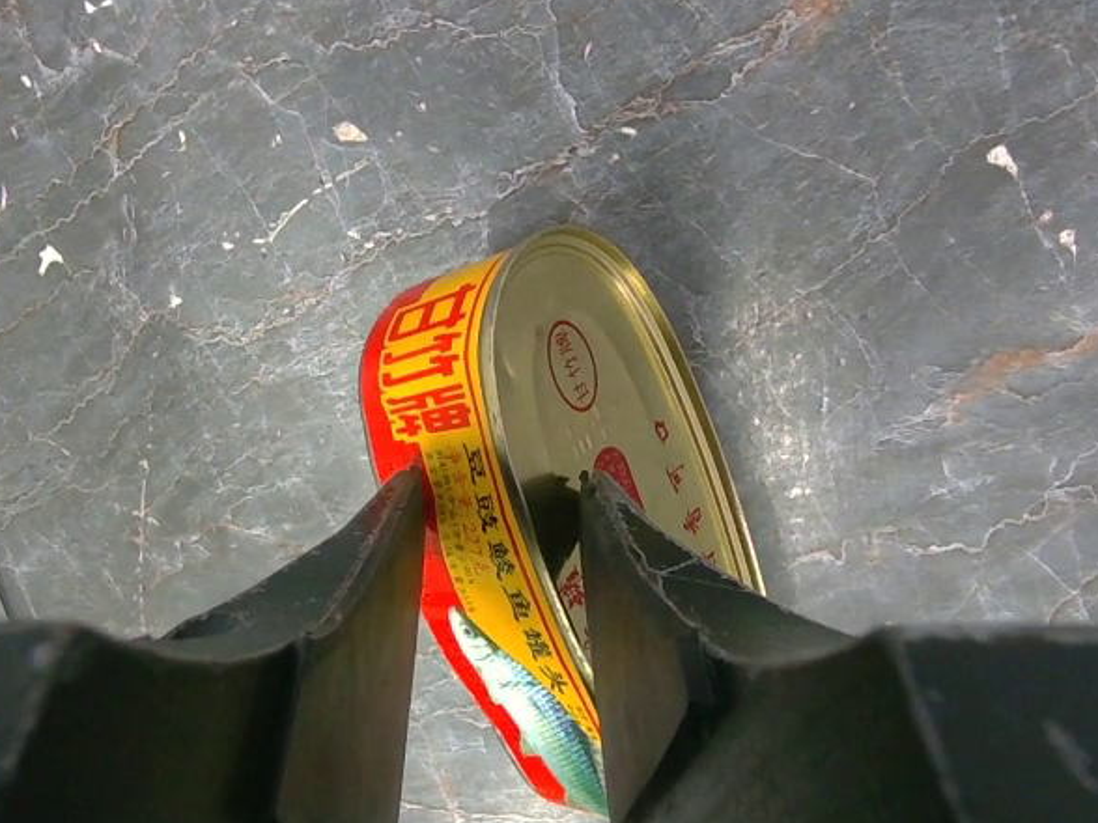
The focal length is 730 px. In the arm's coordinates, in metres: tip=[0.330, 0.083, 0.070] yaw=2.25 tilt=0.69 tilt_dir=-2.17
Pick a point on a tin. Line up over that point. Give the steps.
Tin: pixel (531, 368)
Where the gripper would land: (502, 495)
Offset right in the image ~ 0.004 m
Offset up in the image ~ 0.025 m
Image right, in the arm's axes = (cos(yaw), sin(yaw)) = (cos(2.25), sin(2.25)) = (-0.628, 0.778)
Image up, in the arm's axes = (-sin(yaw), cos(yaw)) = (-0.778, -0.628)
Move = offset right * image right + offset up * image up = 0.004 * (-0.628, 0.778) + 0.025 * (-0.778, -0.628) = (-0.022, -0.013) m
Target = tip + move = (0.330, 0.083) + (-0.022, -0.013) = (0.308, 0.070) m
Distance to move = sqrt((-0.022)**2 + (-0.013)**2) = 0.026 m
Lined up before moving (within 0.02 m)? 0.026 >= 0.02, so no
